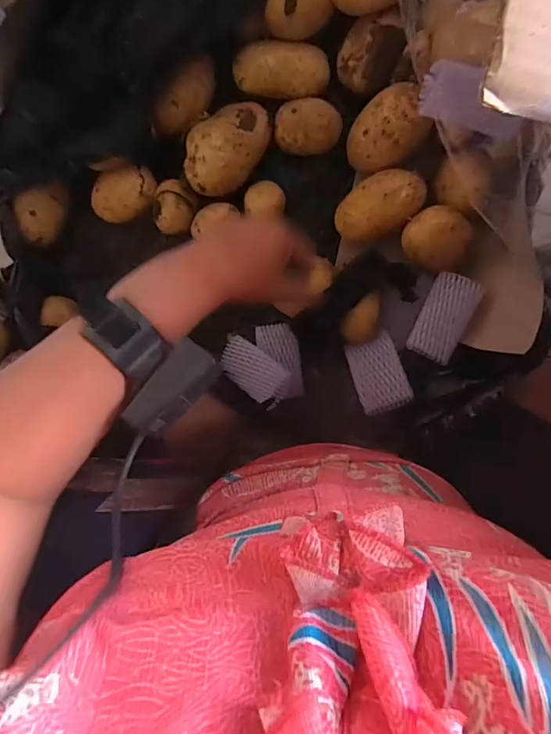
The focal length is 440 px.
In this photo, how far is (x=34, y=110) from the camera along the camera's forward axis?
1.692ft

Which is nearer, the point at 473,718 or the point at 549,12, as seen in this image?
the point at 473,718

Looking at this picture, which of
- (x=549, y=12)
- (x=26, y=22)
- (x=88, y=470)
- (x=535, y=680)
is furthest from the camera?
(x=26, y=22)

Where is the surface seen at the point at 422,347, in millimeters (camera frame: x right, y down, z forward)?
(171, -24, 514)

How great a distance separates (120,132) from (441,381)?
487 millimetres

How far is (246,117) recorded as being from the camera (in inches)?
21.02

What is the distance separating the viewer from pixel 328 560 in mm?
195

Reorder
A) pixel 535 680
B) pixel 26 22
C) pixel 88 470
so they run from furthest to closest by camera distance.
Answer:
pixel 26 22 > pixel 88 470 > pixel 535 680

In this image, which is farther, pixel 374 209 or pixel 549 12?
pixel 374 209

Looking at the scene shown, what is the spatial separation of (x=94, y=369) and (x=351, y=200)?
0.370 meters

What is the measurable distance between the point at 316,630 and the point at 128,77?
1.864ft

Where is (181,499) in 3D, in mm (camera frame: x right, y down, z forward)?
(-80, 112, 383)

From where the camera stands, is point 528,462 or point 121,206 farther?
point 121,206

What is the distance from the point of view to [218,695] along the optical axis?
0.165 meters

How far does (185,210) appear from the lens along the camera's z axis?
1.865 feet

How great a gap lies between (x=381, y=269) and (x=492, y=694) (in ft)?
1.456

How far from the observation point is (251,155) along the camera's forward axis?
0.538 metres

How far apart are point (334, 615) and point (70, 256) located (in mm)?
578

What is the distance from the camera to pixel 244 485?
1.087 ft

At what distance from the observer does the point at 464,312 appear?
1.693 feet

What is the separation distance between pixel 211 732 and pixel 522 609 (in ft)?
0.395

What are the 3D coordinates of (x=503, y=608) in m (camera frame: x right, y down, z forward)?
(0.087, 0.092, 0.173)

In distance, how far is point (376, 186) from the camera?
0.507 metres
